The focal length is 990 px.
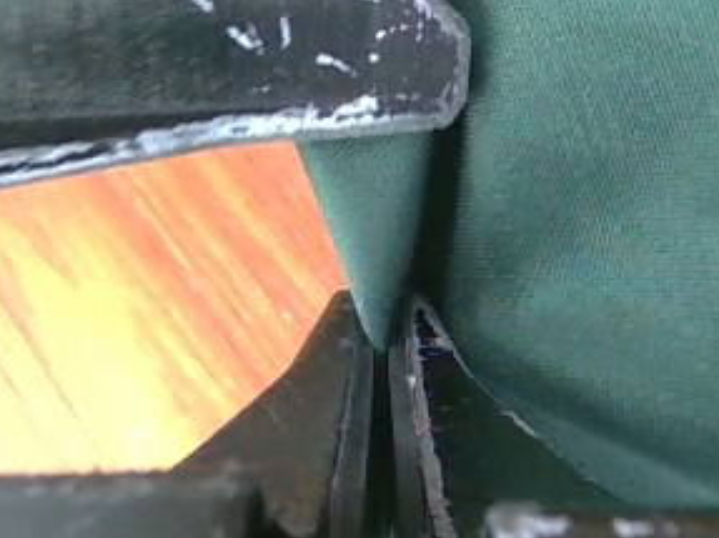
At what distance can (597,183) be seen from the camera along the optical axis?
0.404 ft

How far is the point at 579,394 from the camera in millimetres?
135

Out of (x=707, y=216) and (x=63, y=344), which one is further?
(x=63, y=344)

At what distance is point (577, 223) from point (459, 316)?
0.02 m

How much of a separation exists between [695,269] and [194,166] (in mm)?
93

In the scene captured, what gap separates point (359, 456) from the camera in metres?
0.09

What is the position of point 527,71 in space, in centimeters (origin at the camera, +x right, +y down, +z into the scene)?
(2.1, -2.5, 12.2)

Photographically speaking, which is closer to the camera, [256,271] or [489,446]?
[489,446]

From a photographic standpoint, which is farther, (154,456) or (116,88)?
(154,456)

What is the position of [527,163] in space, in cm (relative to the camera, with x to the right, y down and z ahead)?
(2.2, -1.4, 12.6)

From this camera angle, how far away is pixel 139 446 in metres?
0.23

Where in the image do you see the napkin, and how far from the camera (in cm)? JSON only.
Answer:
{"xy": [625, 28], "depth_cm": 11.4}

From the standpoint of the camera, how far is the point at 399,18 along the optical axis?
108 millimetres

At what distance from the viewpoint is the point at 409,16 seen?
10.8cm

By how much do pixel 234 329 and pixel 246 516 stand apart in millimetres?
152

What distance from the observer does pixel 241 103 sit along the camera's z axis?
107 mm

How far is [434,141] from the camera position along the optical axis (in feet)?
0.44

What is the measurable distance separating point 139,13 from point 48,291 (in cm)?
13.7
